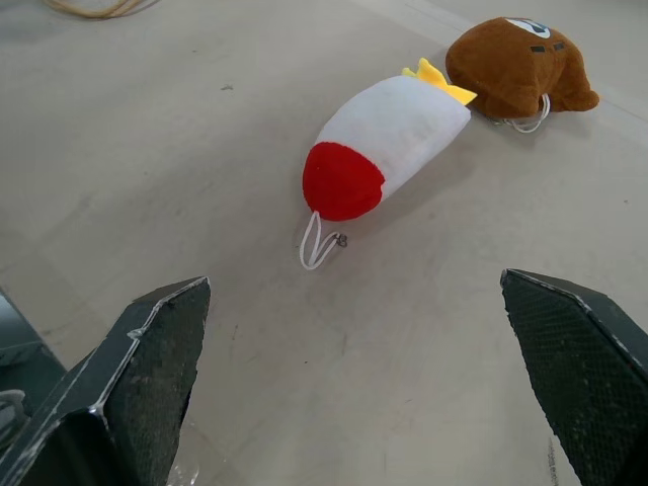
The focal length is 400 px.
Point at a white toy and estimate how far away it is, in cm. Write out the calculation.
Pixel: (387, 148)
Endpoints: (329, 119), (397, 189)
Size in the image = √((397 - 329)² + (189 - 119)²) = 98 px
Physical size ≈ 5.6 cm
Distance from the camera = focal length · physical size / size in the image = 400 · 5.6 / 98 = 22.9 cm
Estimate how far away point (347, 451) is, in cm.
16.0
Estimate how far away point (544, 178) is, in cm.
25.3
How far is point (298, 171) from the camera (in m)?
0.240
